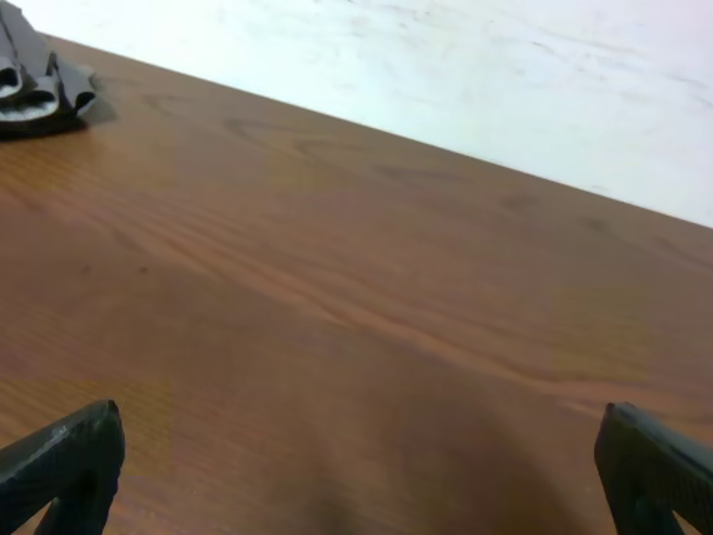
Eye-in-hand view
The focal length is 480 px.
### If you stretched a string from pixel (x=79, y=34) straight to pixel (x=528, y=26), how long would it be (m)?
0.621

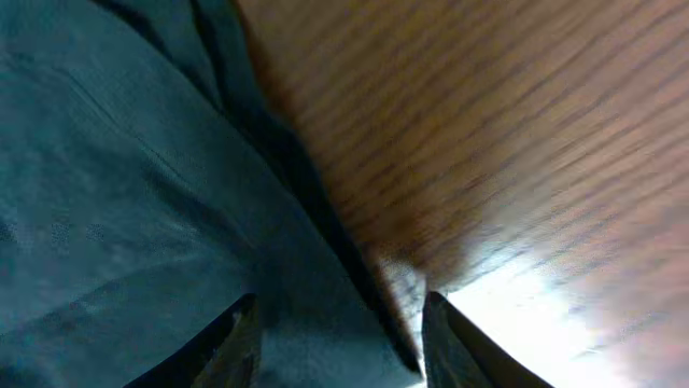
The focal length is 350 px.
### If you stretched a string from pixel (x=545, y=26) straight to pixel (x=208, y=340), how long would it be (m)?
0.096

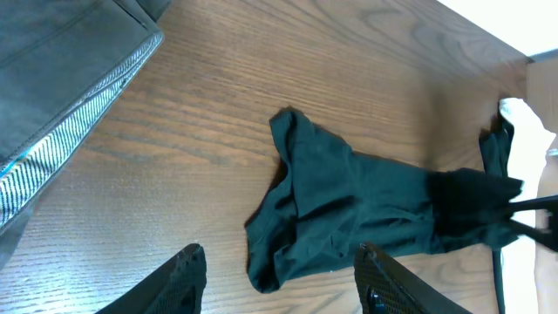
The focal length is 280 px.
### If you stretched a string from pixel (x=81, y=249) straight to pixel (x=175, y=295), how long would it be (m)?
0.239

